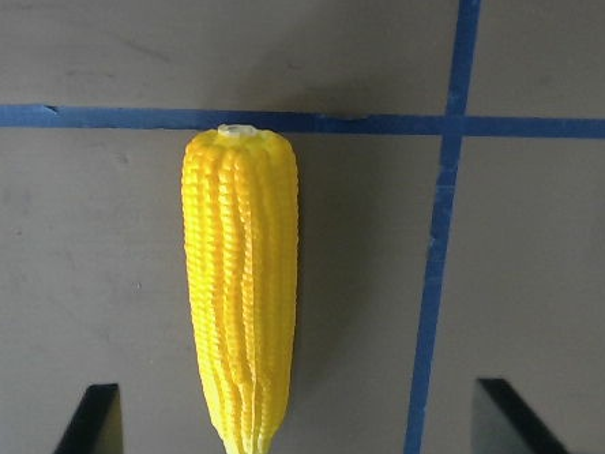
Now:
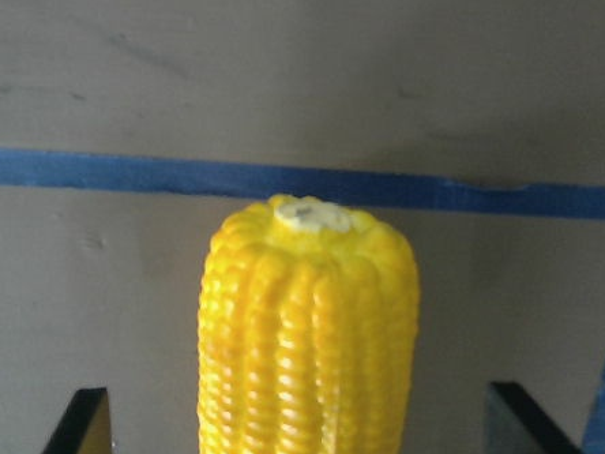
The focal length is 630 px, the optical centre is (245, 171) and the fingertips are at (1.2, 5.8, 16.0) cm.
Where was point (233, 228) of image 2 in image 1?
[196, 139]
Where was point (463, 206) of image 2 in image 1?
[332, 129]
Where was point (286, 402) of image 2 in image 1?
[225, 222]
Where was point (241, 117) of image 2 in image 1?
[201, 83]
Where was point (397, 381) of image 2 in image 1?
[285, 215]
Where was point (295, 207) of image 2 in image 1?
[227, 127]
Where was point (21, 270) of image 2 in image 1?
[81, 178]
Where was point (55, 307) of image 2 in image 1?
[101, 199]
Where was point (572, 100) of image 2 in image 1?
[387, 64]
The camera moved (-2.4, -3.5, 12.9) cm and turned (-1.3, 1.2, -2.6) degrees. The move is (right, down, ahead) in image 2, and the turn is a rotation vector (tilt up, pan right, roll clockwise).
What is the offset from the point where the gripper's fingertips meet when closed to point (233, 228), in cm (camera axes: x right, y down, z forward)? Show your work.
Match in image 1: (196, 139)
Lens distortion: small
With the camera's turn undone = (196, 139) rotated by (1.3, -1.2, 2.6) degrees = (184, 122)
Disparity in y = 122 - 228 = -106 px
Pixels from centre = 122 - 171 = -49 px
Depth = (focal length * move down - pixels from centre * move ahead) / disparity = (630 * (-3.5) - (-49) * 12.9) / (-106) = (-2205 - (-632.1)) / (-106) = -1572.9 / (-106) = 14.8 cm
Right of the camera = (x - centre x) * depth / focal length = (233 - 245) * 14.8 / 630 = -0.3 cm
Down from the camera = (y - centre y) * depth / focal length = (228 - 171) * 14.8 / 630 = 1.3 cm
From the fingertips = (right, down, depth) - fingertips = (-0.3, 1.3, 14.8) - (1.2, 5.8, 16.0) = (-1.5, -4.5, -1.2) cm
If I closed now, would that point be between the fingertips? no
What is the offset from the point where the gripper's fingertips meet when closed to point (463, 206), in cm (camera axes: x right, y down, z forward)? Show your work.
Match in image 1: (332, 129)
Lens distortion: small
With the camera's turn undone = (332, 129) rotated by (1.3, -1.2, 2.6) degrees = (321, 118)
Disparity in x = 321 - 463 = -142 px
Pixels from centre = 321 - 245 = 76 px
Depth = (focal length * move right - pixels from centre * move ahead) / disparity = (630 * (-2.4) - 76 * 12.9) / (-142) = (-1512 - 980.4) / (-142) = -2492.4 / (-142) = 17.6 cm
Right of the camera = (x - centre x) * depth / focal length = (463 - 245) * 17.6 / 630 = 6.1 cm
Down from the camera = (y - centre y) * depth / focal length = (206 - 171) * 17.6 / 630 = 1.0 cm
From the fingertips = (right, down, depth) - fingertips = (6.1, 1.0, 17.6) - (1.2, 5.8, 16.0) = (4.9, -4.8, 1.6) cm
If I closed now, would that point be between the fingertips? no
